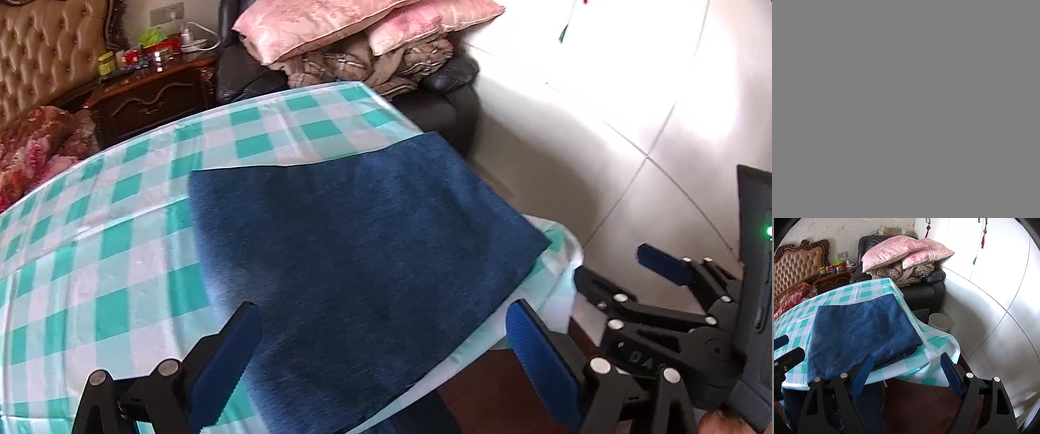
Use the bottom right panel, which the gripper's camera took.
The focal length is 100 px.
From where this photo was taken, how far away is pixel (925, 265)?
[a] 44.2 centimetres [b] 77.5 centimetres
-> b
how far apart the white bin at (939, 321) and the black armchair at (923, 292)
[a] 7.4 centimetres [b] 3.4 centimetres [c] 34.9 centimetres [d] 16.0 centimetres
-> c
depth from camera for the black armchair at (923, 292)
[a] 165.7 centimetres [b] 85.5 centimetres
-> b
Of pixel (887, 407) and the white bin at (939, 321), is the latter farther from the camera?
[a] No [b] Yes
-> b
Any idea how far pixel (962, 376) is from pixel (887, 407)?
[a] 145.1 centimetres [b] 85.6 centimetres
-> b
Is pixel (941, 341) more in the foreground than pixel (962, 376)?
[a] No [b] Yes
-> a
